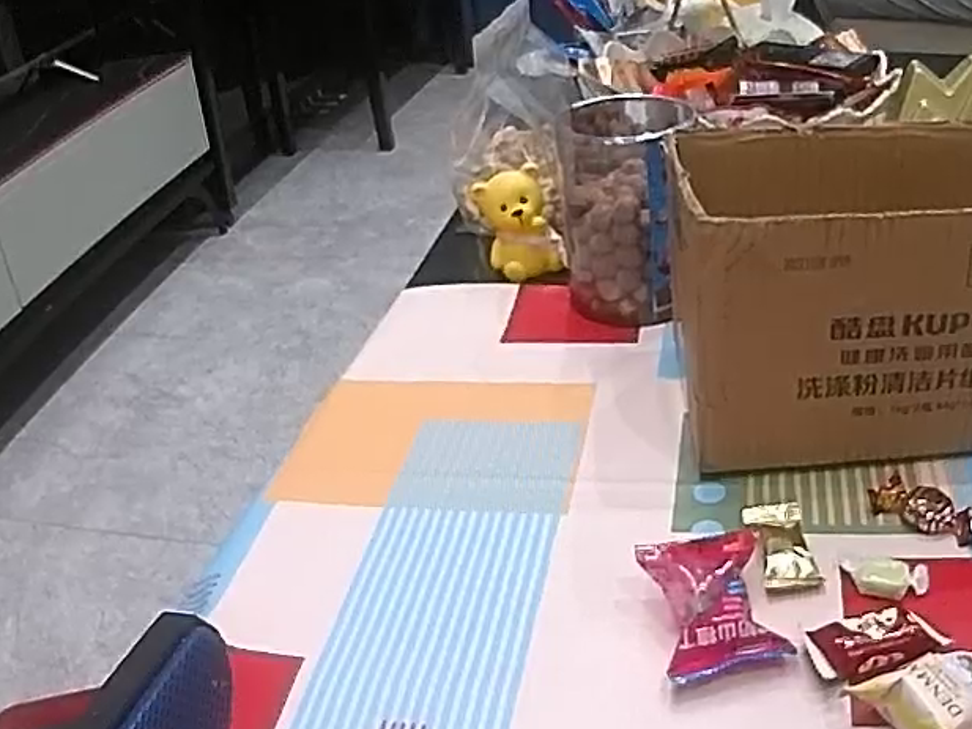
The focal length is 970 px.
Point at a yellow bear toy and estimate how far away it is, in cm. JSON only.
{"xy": [512, 196], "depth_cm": 72.5}
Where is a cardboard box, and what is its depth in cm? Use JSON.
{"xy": [889, 288], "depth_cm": 46.4}
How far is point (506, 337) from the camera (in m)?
0.677
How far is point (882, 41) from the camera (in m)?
2.052
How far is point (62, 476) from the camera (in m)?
1.224
